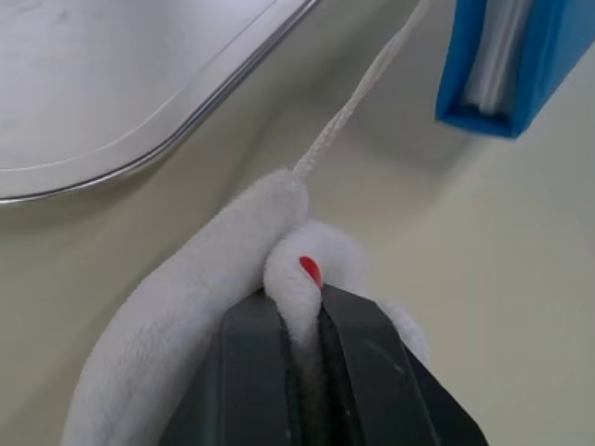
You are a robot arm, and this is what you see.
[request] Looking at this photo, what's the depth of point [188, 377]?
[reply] 8.1 cm
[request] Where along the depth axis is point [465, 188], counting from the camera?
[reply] 18.0 cm
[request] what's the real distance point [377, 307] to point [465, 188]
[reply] 10.6 cm
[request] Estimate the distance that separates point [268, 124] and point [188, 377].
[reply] 12.0 cm
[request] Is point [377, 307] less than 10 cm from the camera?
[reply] yep
